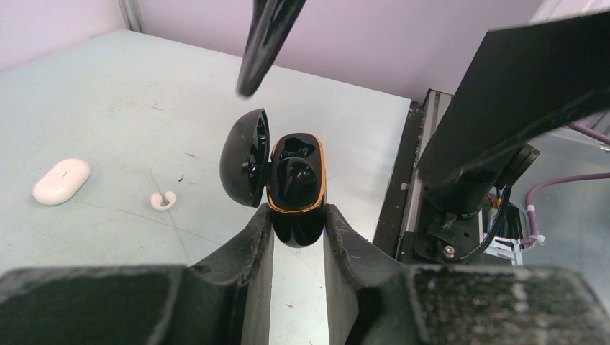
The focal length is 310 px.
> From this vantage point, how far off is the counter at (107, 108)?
495 mm
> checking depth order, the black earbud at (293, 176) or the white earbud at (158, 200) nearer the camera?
The black earbud
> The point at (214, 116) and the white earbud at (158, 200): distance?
193 mm
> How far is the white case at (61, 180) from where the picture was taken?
352 mm
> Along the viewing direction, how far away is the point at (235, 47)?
711 mm
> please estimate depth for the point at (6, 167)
386 mm
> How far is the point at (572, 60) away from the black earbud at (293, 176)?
103 mm
